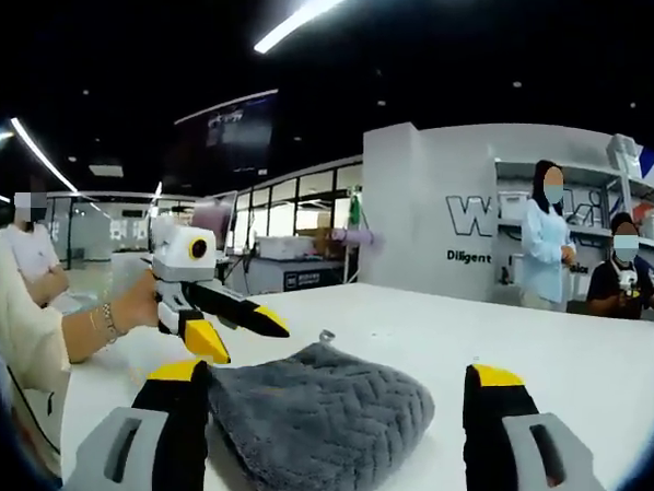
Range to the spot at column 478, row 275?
2.15 metres

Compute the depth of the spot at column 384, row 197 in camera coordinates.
2.83 metres

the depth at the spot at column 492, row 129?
2.00 metres

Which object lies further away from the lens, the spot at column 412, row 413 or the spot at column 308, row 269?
the spot at column 308, row 269

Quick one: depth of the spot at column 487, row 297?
2.05 metres

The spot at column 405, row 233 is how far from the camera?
2.66 metres

